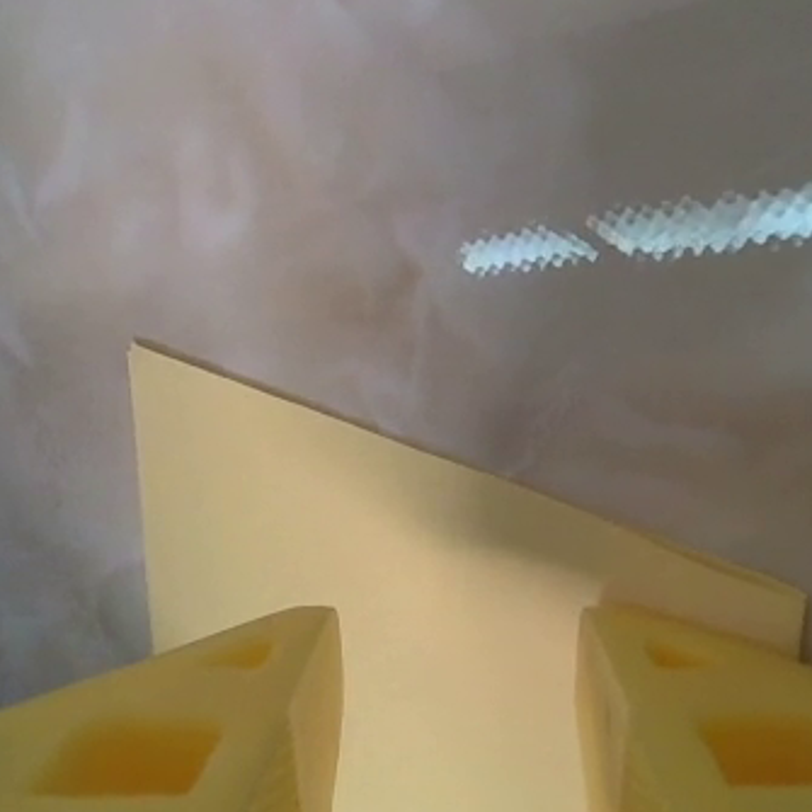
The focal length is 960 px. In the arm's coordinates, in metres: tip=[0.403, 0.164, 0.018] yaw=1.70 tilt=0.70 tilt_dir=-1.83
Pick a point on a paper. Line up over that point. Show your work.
Paper: at (408, 536)
Where the gripper would land: (502, 621)
Offset right in the image ≈ -0.012 m
Offset up in the image ≈ 0.006 m
Image right, in the arm's axes = (cos(yaw), sin(yaw)) = (cos(1.70), sin(1.70)) = (-0.129, 0.992)
Image up, in the arm's axes = (-sin(yaw), cos(yaw)) = (-0.992, -0.129)
Move = offset right × image right + offset up × image up = -0.012 × (-0.129, 0.992) + 0.006 × (-0.992, -0.129) = (-0.004, -0.013) m
Target = tip + move = (0.403, 0.164) + (-0.004, -0.013) = (0.399, 0.151) m
Distance to move = √((-0.004)² + (-0.013)²) = 0.014 m
Lined up before moving (within 0.02 m)? 0.014 < 0.02, so yes
